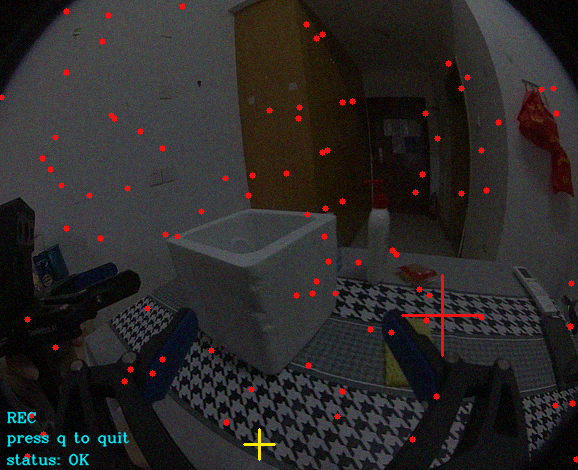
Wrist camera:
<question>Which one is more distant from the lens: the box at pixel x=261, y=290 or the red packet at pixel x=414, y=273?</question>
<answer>red packet</answer>
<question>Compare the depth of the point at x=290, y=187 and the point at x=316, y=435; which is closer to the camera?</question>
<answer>point at x=316, y=435</answer>
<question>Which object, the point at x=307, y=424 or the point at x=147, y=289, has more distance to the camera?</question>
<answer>point at x=147, y=289</answer>
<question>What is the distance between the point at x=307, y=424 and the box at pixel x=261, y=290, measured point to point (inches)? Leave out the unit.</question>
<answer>6</answer>
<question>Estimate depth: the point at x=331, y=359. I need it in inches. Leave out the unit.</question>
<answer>10</answer>
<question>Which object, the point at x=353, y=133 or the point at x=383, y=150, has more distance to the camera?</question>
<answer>point at x=383, y=150</answer>
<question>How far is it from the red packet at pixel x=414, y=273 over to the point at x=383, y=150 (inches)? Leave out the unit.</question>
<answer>142</answer>
